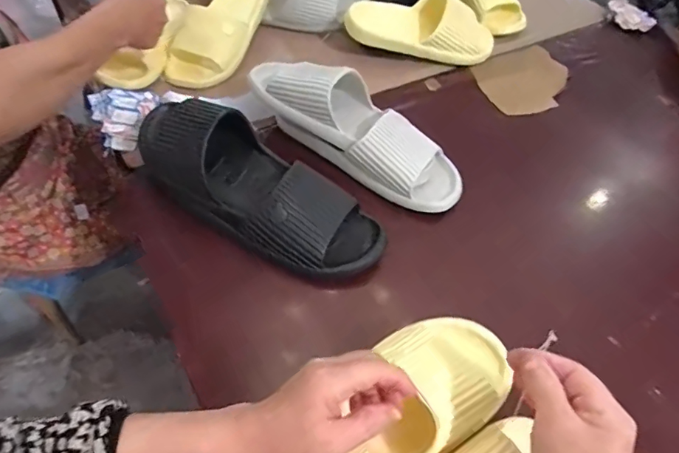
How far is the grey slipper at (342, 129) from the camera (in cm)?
62.6
